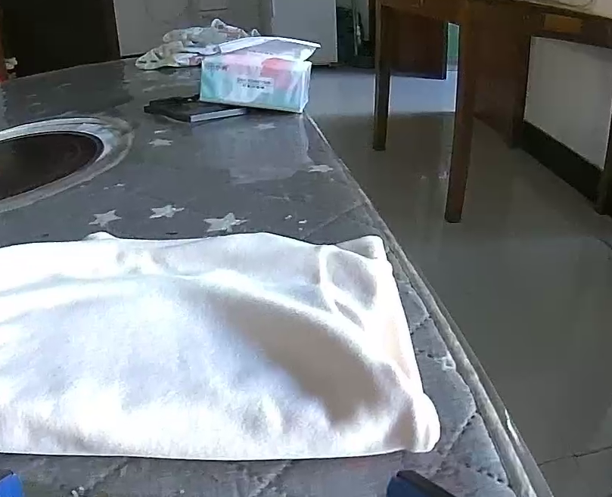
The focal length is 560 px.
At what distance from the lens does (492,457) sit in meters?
0.218

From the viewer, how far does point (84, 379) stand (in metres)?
0.218

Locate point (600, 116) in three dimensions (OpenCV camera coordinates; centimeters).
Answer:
(120.3, -56.5, 201.9)

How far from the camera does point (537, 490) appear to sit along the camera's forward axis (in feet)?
0.666

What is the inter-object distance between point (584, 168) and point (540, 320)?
105.9 centimetres

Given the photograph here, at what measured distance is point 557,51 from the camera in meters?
2.228

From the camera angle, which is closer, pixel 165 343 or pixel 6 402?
pixel 6 402

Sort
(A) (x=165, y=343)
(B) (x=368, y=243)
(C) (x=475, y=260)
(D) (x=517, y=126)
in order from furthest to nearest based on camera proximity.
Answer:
(D) (x=517, y=126) → (C) (x=475, y=260) → (B) (x=368, y=243) → (A) (x=165, y=343)

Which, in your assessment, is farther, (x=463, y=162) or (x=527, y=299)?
(x=463, y=162)

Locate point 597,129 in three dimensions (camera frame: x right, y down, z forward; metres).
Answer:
(1.204, -0.519, 2.057)

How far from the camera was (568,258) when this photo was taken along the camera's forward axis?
1744 mm

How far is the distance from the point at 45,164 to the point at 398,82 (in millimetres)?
3491

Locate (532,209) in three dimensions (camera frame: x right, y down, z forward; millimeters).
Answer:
(875, -174, 2049)

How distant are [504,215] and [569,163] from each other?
1.883ft

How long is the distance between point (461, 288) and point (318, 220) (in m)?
1.264

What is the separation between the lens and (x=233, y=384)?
0.717 ft

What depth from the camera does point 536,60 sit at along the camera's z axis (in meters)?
2.391

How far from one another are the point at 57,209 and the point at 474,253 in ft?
4.996

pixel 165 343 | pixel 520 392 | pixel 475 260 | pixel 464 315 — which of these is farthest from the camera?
pixel 475 260

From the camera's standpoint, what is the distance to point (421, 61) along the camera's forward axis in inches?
153.19

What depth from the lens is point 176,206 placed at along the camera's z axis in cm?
42.2

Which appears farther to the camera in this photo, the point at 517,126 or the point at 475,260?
the point at 517,126

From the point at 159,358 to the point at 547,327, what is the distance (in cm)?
140.5
